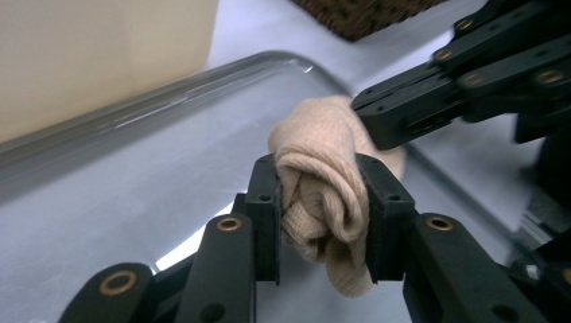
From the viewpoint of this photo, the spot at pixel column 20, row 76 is 0.094 m away.
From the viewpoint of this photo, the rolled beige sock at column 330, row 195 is 0.081 m away.
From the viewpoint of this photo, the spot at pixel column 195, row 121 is 0.142 m away.
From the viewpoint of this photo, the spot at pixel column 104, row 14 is 0.099 m away.
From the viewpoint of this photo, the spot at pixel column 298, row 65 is 0.187 m away.
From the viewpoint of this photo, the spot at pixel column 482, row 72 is 0.115 m away.
